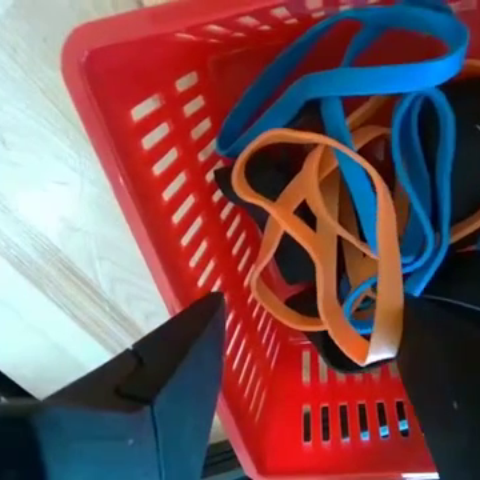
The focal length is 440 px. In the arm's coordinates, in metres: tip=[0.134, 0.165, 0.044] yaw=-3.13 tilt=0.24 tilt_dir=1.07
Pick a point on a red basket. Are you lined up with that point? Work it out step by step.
Red basket: at (127, 174)
Where the gripper would land: (317, 261)
Error right in the picture ≈ -0.043 m
Error up in the picture ≈ 0.035 m
Picture right, in the arm's axes = (cos(yaw), sin(yaw)) = (cos(-3.13), sin(-3.13)) = (-1.000, -0.012)
Picture up, in the arm's axes = (-sin(yaw), cos(yaw)) = (0.012, -1.000)
Move = error right × picture right + error up × picture up = -0.043 × (-1.000, -0.012) + 0.035 × (0.012, -1.000) = (0.043, -0.034) m
Target = tip + move = (0.134, 0.165) + (0.043, -0.034) = (0.177, 0.131) m
Length of the move = √(0.043² + (-0.034)²) = 0.055 m
Lined up (within 0.02 m)? 0.055 ≥ 0.02, so no
